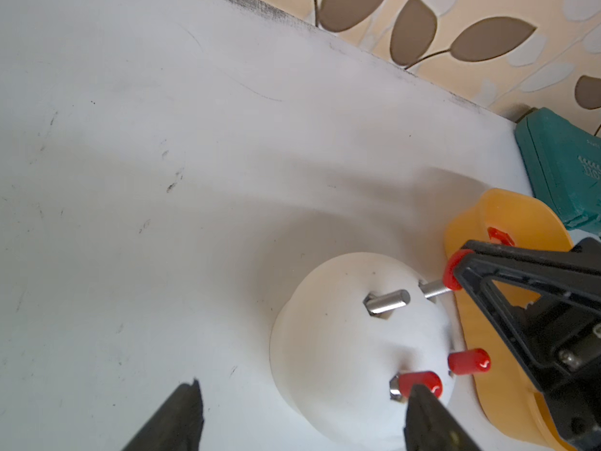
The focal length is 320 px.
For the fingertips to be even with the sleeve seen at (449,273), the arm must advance 3.6 in.
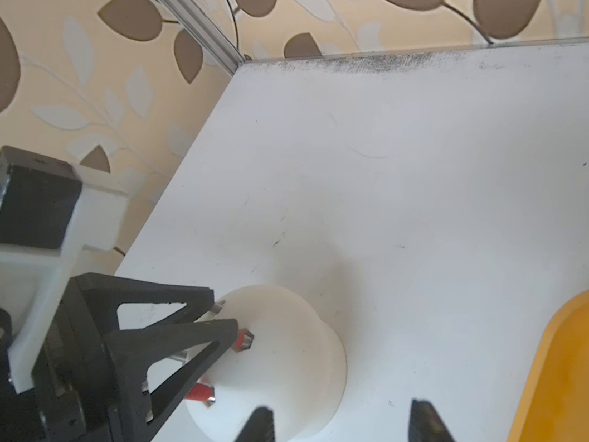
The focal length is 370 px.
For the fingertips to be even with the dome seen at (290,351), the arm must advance 5.6 in.
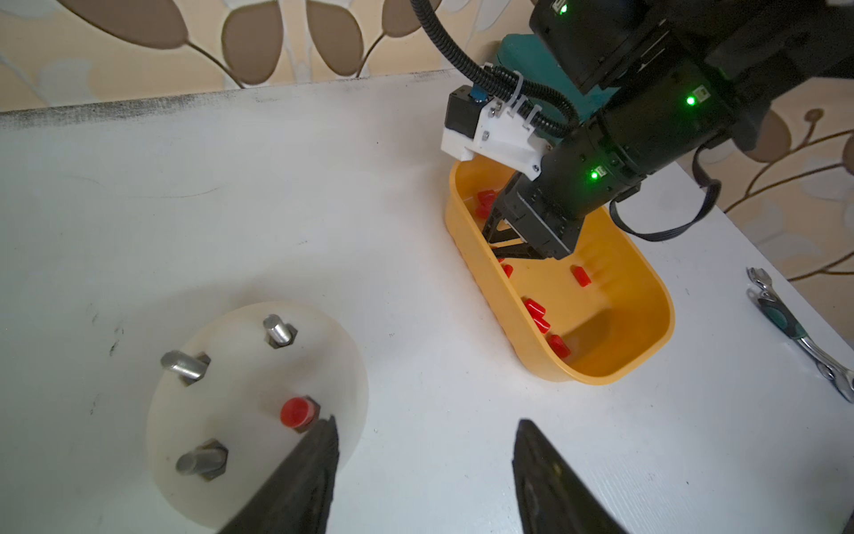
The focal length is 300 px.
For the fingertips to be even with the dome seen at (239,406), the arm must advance 1.3 in.
